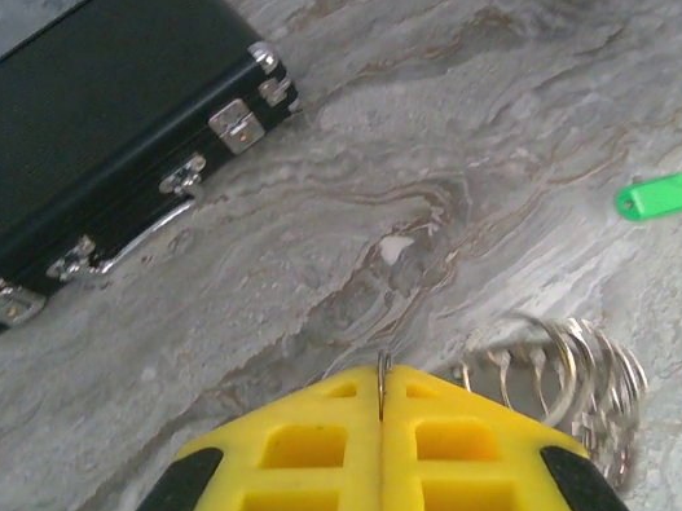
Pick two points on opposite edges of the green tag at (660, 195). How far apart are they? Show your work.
True size: about 2.1 cm
Endpoints: (656, 178), (665, 213)
Size in the image = sqrt((665 - 656)^2 + (213 - 178)^2) = 36 px
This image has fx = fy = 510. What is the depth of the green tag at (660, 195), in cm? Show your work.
Depth = focal length * true size / size in the image = 510 * 2.1 / 36 = 29.8 cm
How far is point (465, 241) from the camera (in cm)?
31.5
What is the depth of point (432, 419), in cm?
7.1
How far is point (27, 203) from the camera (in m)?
0.328
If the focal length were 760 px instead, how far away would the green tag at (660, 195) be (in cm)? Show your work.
Depth = focal length * true size / size in the image = 760 * 2.1 / 36 = 44.3 cm
